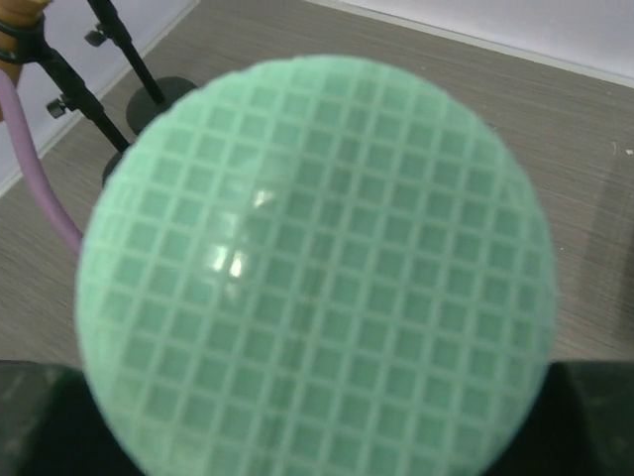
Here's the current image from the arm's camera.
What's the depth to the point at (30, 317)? 50.7 centimetres
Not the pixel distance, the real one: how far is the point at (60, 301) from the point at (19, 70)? 25.1 centimetres
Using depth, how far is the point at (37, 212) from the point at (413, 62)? 55.2 centimetres
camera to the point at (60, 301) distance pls 51.0 centimetres
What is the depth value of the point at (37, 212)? 58.1 centimetres
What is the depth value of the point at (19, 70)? 42.6 centimetres
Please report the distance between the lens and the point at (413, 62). 60.6 centimetres
